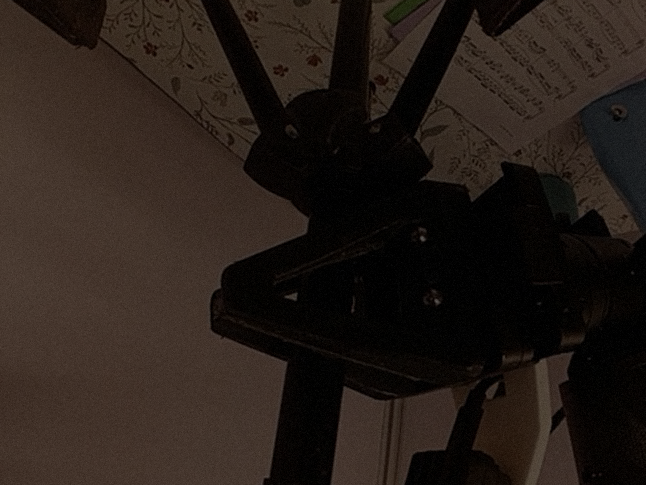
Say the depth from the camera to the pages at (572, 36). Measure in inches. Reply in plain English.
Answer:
Around 14.5 inches.
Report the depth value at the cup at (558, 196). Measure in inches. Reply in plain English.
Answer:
Depth: 21.3 inches.
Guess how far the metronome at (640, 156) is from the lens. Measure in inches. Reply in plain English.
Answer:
Its depth is about 14.8 inches.
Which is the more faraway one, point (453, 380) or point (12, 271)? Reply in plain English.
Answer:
The farther one is point (12, 271).
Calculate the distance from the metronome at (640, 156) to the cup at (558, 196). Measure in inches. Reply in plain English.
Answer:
Looks like 6.5 inches.
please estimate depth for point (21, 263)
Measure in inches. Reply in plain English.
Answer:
Point (21, 263) sits about 13.3 inches away.
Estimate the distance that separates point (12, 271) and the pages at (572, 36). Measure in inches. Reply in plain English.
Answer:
~22.1 inches
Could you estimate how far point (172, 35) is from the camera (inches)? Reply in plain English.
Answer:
Somewhere near 16.7 inches.
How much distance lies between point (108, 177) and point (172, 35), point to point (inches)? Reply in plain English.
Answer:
About 6.5 inches.
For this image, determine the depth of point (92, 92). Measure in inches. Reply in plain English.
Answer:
It's 16.8 inches away.
